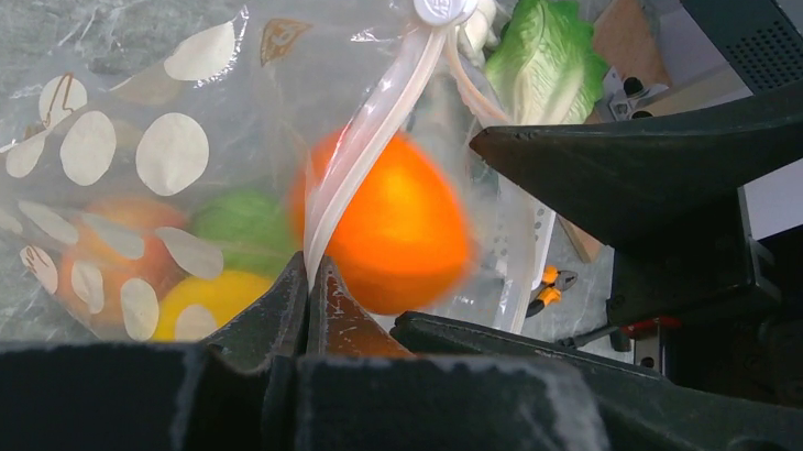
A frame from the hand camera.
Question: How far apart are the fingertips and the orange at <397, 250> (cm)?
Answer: approx 2.6 cm

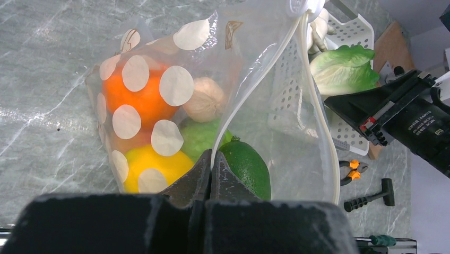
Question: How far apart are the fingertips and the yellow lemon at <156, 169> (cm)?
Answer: approx 7.7 cm

